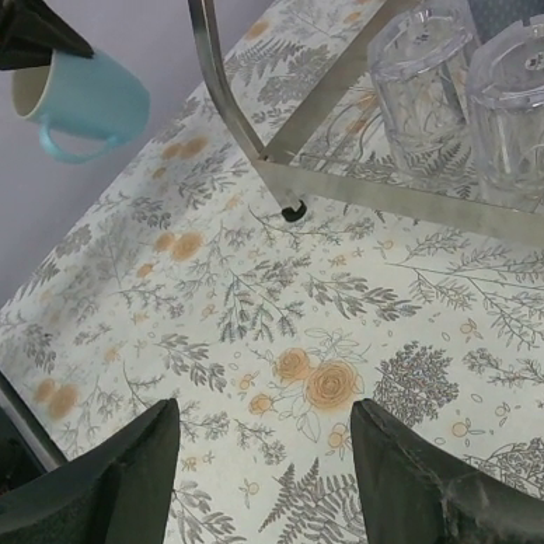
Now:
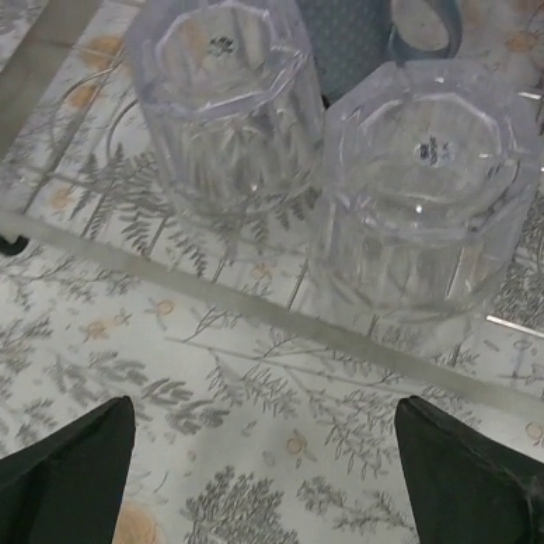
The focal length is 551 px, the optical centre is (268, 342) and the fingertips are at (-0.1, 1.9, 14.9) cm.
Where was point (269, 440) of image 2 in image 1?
[448, 325]
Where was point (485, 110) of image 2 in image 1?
out of view
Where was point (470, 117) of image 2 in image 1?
out of view
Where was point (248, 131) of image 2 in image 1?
[437, 86]
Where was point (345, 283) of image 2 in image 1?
[490, 168]
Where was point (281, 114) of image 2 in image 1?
[458, 73]
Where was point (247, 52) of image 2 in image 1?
[437, 38]
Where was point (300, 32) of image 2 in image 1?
[469, 19]
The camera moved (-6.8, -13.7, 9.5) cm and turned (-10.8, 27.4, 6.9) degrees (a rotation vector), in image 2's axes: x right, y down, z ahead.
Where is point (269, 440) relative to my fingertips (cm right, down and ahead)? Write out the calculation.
In image 1: (448, 325)
Lens distortion: small
Without the rotation = (448, 325) rotated by (10.8, -27.4, -6.9) degrees = (169, 214)
Shift in y = 214 − 440 = -226 px
Pixels from centre = 214 − 342 = -128 px
Depth = (focal length × move down − pixels from centre × move ahead) ÷ shift = (551 × (-13.7) − (-128) × 9.5) ÷ (-226) = (-7548.7 − (-1216)) ÷ (-226) = -6332.7 ÷ (-226) = 28.0 cm
Right of the camera = (x − centre x) × depth ÷ focal length = (269 − 268) × 28.0 ÷ 551 = 0.1 cm
Down from the camera = (y − centre y) × depth ÷ focal length = (440 − 342) × 28.0 ÷ 551 = 5.0 cm
Offset = (right, down, depth) − fingertips = (0.1, 5.0, 28.0) − (-0.1, 1.9, 14.9) = (0.2, 3.1, 13.1) cm
Would the fingertips close on that exact spot? no
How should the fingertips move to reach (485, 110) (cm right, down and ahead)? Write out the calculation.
In image 1: out of view, so can't triangulate
Depth by eye ≈ 16.9 cm
Right of the camera = (x − centre x) × depth ÷ focal length = (485 − 268) × 16.9 ÷ 551 = 6.7 cm
Down from the camera = (y − centre y) × depth ÷ focal length = (110 − 342) × 16.9 ÷ 551 = -7.1 cm
Offset = (right, down, depth) − fingertips = (6.7, -7.1, 16.9) − (-0.1, 1.9, 14.9) = (6.8, -9.0, 2.0) cm
Would the fingertips close on that exact spot? no
